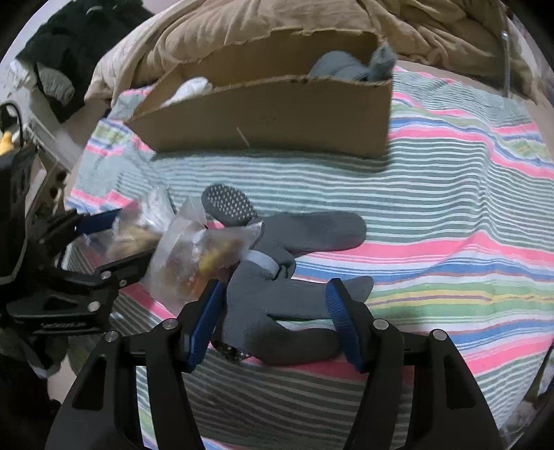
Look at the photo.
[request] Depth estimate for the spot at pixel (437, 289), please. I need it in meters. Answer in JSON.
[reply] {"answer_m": 0.085}
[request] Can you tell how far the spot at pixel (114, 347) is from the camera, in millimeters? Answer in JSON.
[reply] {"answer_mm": 54}
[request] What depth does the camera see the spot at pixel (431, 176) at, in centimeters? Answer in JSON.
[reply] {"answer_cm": 11.8}
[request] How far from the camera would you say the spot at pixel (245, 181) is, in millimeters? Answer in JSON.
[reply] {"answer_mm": 162}
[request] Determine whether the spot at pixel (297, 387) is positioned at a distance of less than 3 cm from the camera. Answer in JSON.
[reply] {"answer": false}
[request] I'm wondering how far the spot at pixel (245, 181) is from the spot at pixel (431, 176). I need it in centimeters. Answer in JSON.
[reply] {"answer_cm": 14.0}
